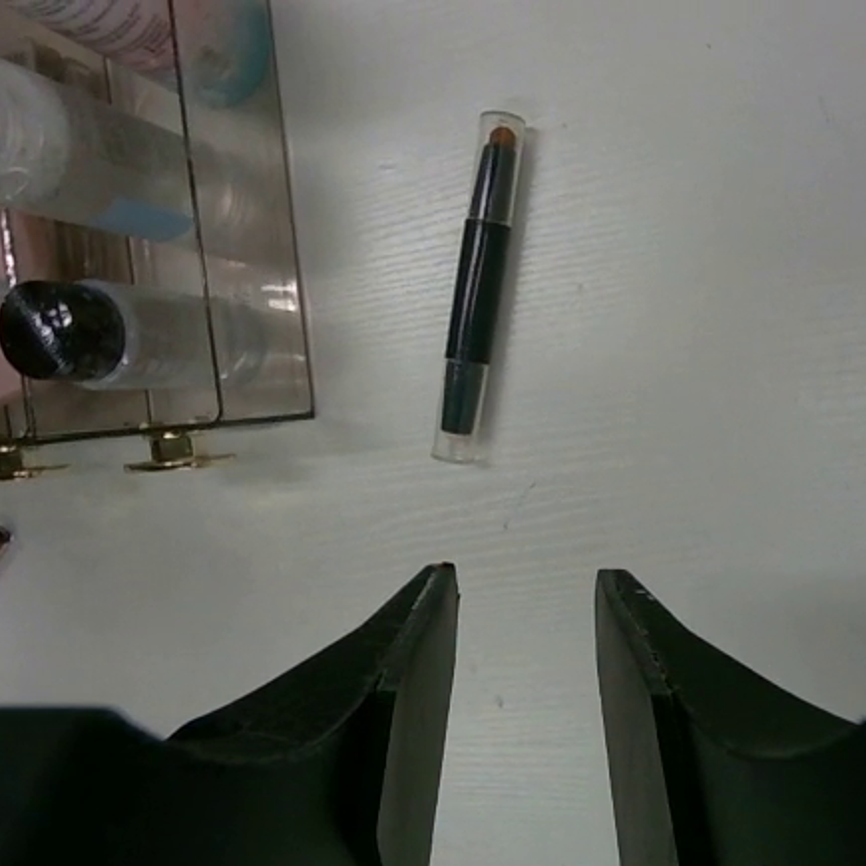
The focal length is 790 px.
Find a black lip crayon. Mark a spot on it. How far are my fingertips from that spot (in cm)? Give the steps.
Where the fingertips would meet: pixel (522, 584), depth ≈ 14.9 cm
Black lip crayon: pixel (486, 233), depth ≈ 26.8 cm
Ahead = object depth − fingertip depth = 26.8 − 14.9 = 11.9 cm
Right of the fingertips ≈ -1.2 cm
Down from the fingertips ≈ -10.3 cm
Distance = √(ahead² + right² + down²) = √(11.9² + (-1.2)² + (-10.3)²) = 15.8 cm
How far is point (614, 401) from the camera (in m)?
0.28
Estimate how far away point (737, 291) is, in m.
0.26
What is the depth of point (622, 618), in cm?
11.6
